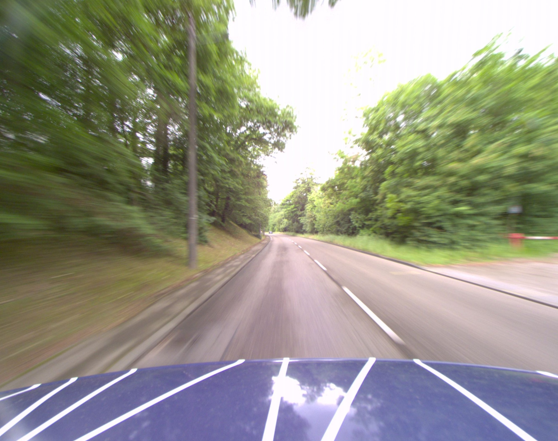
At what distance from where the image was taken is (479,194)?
10.5 metres

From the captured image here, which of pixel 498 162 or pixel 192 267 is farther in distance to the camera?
pixel 498 162

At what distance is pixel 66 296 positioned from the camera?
4.94m

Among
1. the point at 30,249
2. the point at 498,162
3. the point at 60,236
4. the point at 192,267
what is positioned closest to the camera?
the point at 30,249

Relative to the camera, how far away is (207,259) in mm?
11851

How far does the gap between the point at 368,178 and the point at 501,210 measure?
10109 mm

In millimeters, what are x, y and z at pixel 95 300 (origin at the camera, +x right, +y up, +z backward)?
(-3619, -1588, -5099)

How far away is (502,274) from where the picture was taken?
25.3ft

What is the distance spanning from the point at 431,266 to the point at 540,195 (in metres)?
6.67

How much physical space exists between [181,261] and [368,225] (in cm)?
1717

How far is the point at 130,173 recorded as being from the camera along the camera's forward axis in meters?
6.81

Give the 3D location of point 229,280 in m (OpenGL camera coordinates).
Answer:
(-1.61, -1.98, -8.35)

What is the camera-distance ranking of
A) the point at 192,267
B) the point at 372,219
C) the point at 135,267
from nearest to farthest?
1. the point at 135,267
2. the point at 192,267
3. the point at 372,219

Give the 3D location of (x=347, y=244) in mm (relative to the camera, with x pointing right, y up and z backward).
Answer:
(5783, -2025, -21123)

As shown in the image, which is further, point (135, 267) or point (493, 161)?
point (493, 161)

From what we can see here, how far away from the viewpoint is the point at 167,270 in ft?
27.4

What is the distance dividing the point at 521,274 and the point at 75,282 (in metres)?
11.9

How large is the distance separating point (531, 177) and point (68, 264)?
16.5 m

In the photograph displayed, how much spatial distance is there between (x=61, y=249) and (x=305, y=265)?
348 inches

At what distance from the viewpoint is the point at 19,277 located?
4.84 metres

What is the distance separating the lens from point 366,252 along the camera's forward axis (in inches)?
604

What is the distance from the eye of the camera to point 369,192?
2004 centimetres

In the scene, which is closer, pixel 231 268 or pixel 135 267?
pixel 135 267
